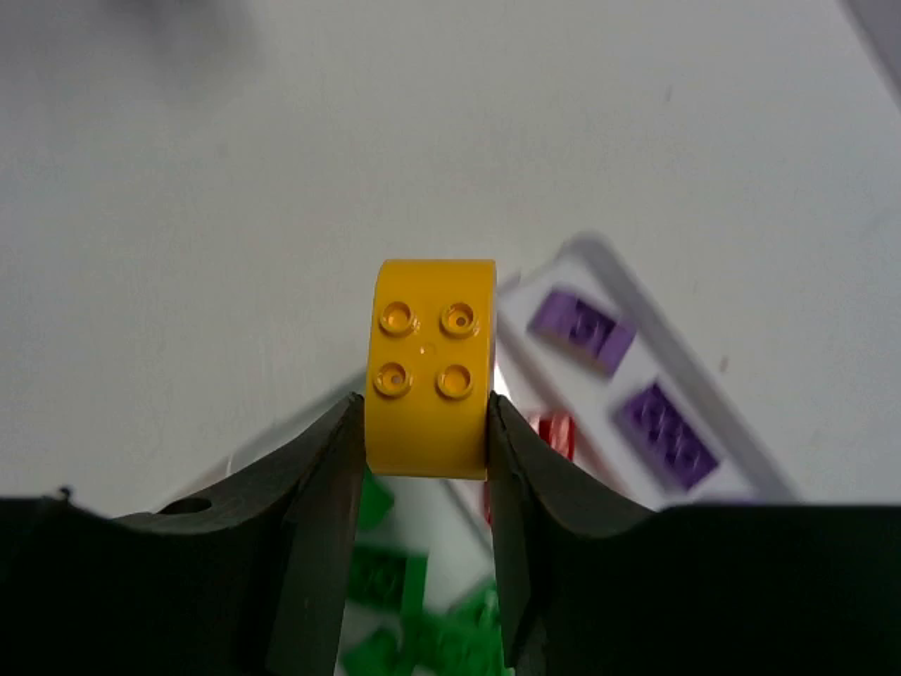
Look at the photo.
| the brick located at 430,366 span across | 32 mm |
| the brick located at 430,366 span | 57 mm |
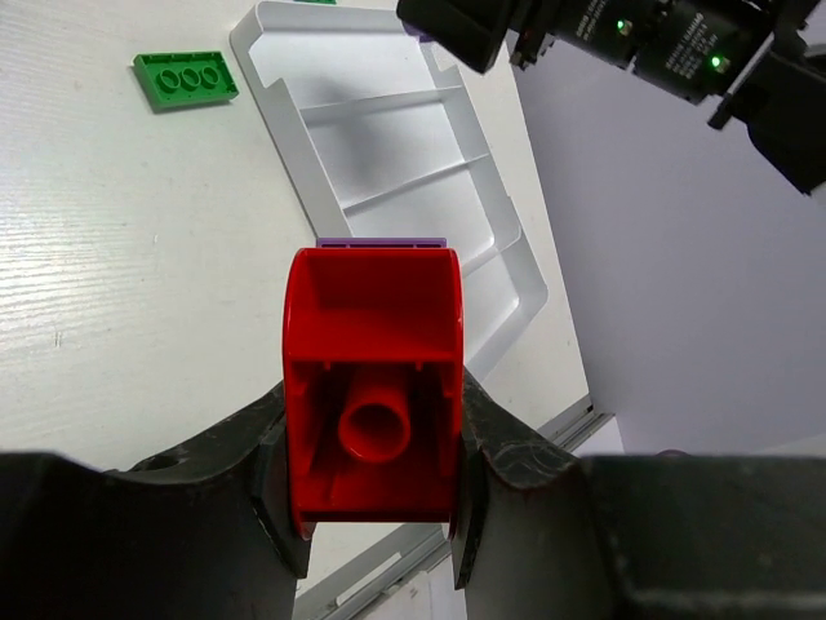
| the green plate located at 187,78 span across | 39 mm |
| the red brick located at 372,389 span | 56 mm |
